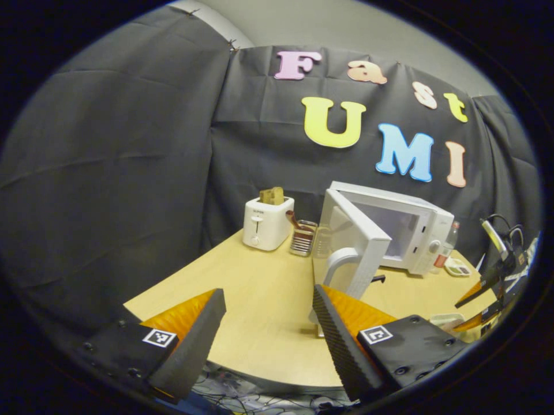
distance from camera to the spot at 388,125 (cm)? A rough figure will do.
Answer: 80
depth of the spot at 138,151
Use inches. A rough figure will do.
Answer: 21
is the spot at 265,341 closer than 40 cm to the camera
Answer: yep
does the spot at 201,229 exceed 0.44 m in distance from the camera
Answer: yep
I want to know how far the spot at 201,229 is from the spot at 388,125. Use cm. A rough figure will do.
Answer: 128
